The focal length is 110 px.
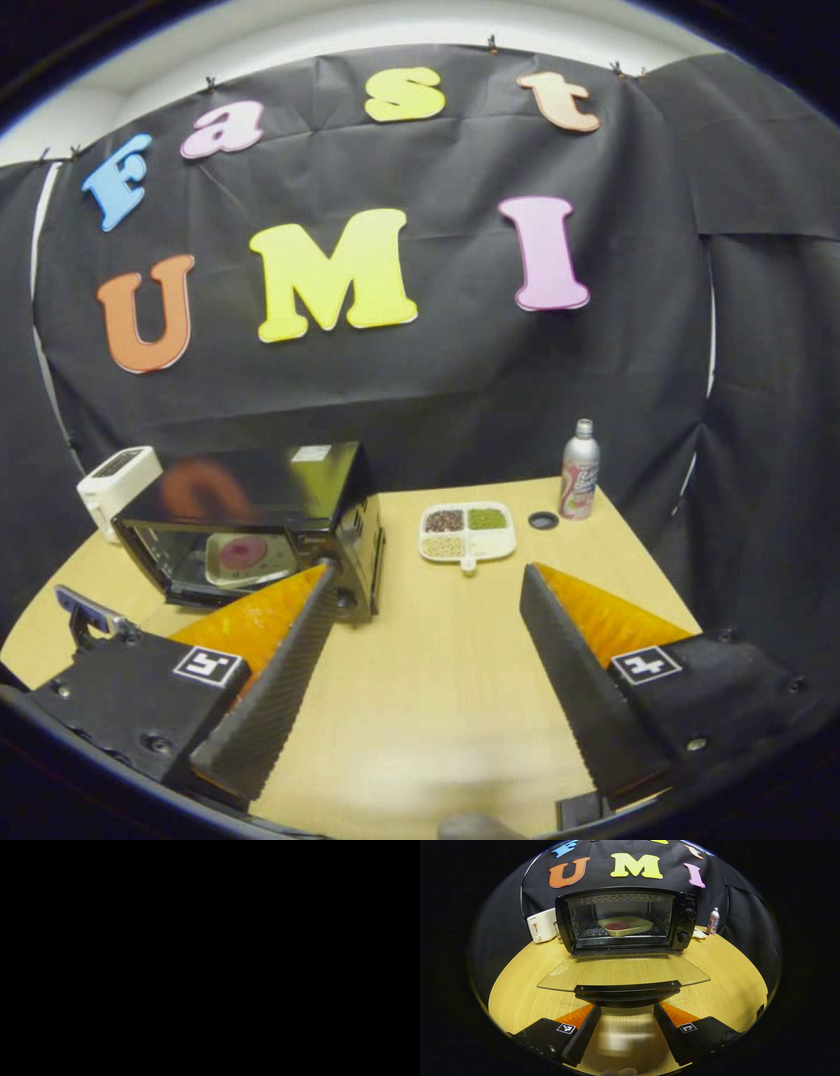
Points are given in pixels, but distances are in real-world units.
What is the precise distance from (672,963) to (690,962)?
0.190 feet

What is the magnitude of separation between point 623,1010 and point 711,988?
0.630 feet

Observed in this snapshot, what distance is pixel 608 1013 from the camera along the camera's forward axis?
143 millimetres

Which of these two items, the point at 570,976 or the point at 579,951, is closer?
the point at 570,976

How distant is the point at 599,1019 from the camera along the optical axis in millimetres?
132

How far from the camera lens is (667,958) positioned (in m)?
0.259

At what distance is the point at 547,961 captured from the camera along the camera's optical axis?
0.250 meters

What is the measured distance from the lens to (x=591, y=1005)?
0.419ft

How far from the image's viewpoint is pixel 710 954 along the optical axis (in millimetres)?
271

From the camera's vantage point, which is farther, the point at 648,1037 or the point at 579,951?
the point at 579,951

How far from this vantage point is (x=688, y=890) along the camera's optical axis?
475 millimetres

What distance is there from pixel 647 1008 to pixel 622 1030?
5.7 centimetres

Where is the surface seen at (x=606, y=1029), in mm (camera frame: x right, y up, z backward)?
(-32, -115, -119)

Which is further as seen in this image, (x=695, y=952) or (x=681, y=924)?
(x=695, y=952)

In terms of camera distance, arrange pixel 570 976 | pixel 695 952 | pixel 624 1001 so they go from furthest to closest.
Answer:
1. pixel 695 952
2. pixel 570 976
3. pixel 624 1001

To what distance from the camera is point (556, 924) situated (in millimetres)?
298

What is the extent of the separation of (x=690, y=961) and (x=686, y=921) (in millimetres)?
118

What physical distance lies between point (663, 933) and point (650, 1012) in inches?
8.59

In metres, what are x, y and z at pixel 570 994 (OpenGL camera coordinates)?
(-0.112, -0.074, -0.169)

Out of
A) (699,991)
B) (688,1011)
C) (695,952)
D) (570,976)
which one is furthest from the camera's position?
(695,952)

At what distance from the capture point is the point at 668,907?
20.1 centimetres

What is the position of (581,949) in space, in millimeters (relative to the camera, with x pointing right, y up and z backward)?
(-120, 32, -244)

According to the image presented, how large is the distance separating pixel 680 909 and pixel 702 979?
18.6 cm
